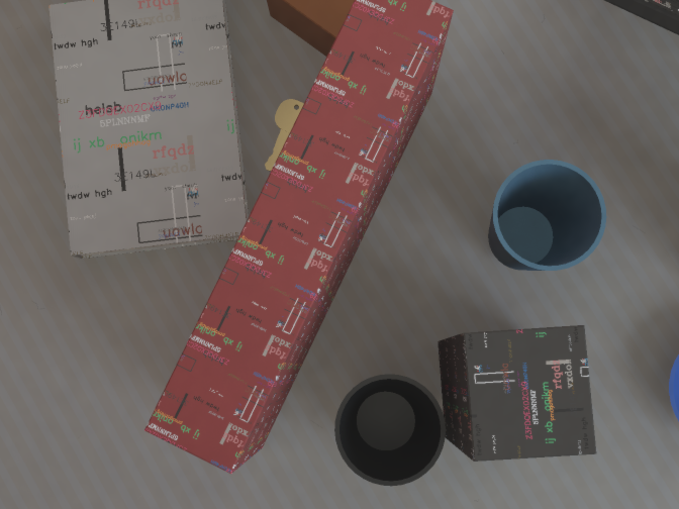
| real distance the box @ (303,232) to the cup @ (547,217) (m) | 0.248 |
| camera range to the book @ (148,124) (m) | 0.749 |
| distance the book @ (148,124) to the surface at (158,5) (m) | 0.091 |
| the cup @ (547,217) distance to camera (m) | 0.755 |
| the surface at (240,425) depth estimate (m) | 0.566 |
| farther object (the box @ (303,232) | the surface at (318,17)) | surface at (318,17) |
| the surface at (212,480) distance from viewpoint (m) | 0.745 |
